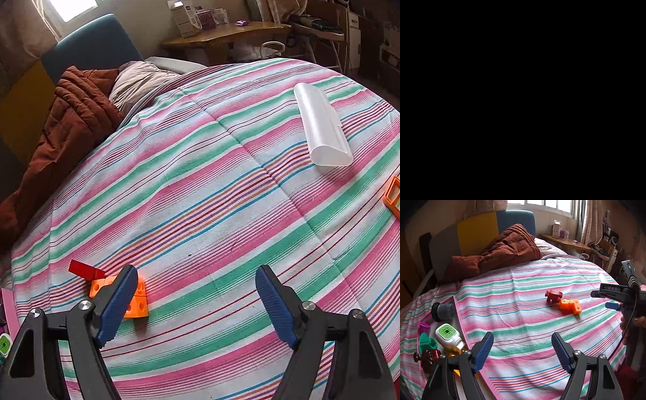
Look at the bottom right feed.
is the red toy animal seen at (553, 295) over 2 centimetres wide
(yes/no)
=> Yes
